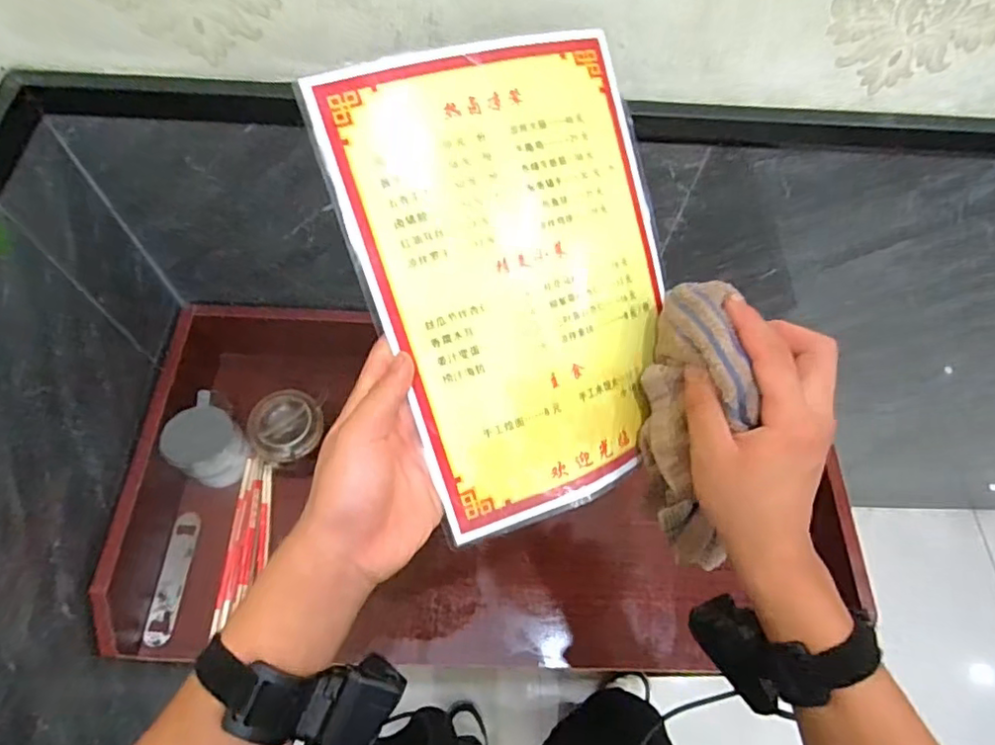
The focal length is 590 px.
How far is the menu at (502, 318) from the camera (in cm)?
39.0
